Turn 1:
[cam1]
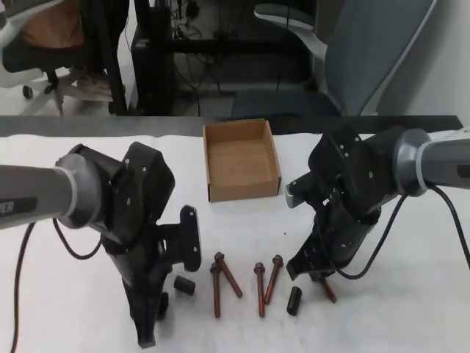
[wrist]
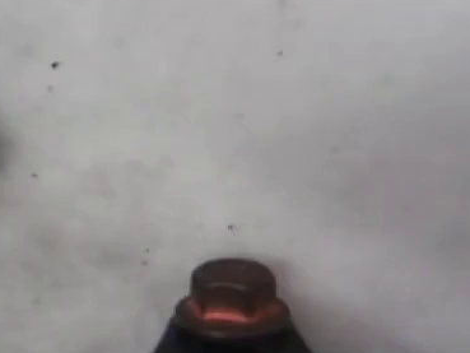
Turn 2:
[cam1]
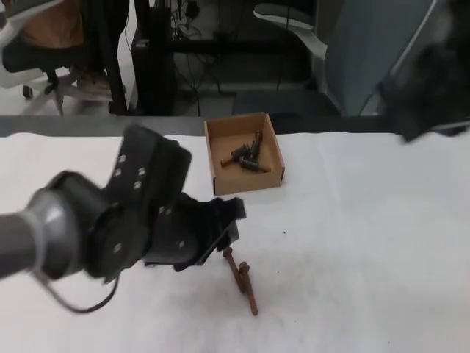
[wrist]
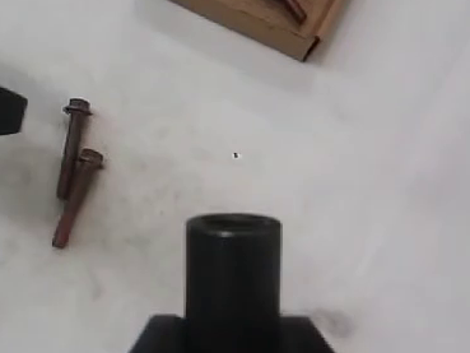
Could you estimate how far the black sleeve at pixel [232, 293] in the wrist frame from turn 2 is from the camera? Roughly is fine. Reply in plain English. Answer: The camera is 110 millimetres from the black sleeve at pixel [232, 293] in the wrist frame from turn 2.
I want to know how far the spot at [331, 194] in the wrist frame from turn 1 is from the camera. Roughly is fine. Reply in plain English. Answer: Maybe 122 millimetres.
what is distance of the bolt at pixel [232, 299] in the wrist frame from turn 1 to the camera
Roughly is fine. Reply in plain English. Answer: Estimated at 106 millimetres.
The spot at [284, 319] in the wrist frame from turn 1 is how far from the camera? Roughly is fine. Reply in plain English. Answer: The depth is 110 millimetres.
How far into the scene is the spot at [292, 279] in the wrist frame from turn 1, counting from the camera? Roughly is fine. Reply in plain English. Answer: Looks like 123 millimetres.
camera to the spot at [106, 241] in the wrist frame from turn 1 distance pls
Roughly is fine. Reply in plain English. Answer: Roughly 122 millimetres from the viewpoint.
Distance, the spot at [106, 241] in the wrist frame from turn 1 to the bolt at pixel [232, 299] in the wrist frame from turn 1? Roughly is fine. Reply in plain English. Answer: The distance is about 31 millimetres.
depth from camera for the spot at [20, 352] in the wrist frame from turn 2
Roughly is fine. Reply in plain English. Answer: 423 millimetres, roughly.
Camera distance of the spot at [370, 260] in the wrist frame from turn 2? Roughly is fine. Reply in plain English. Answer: I'd estimate 473 millimetres.
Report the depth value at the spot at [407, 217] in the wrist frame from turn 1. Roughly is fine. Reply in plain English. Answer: I'd estimate 123 millimetres.
